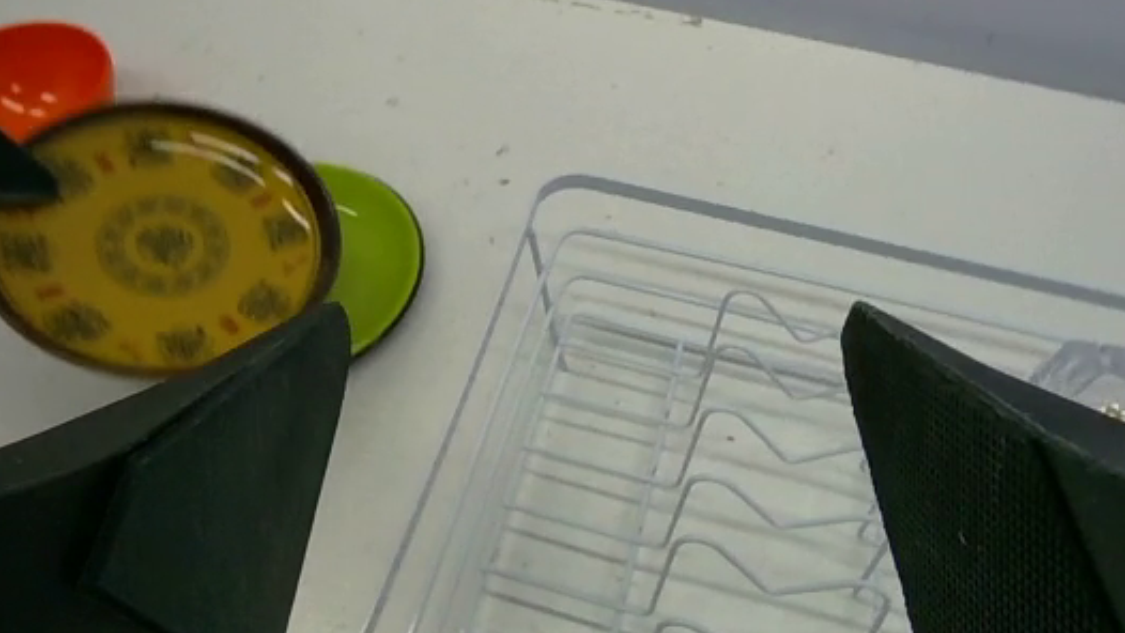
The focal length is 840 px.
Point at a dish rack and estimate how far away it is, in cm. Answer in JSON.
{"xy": [644, 531], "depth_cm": 40.0}
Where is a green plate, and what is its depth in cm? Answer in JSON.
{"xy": [377, 281], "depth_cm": 47.1}
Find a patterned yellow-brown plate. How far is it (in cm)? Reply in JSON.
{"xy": [187, 238], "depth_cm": 39.8}
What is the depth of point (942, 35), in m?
0.65
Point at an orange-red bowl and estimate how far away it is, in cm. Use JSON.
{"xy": [31, 75], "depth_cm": 53.4}
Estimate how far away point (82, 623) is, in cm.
7.5
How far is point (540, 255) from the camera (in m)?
0.47
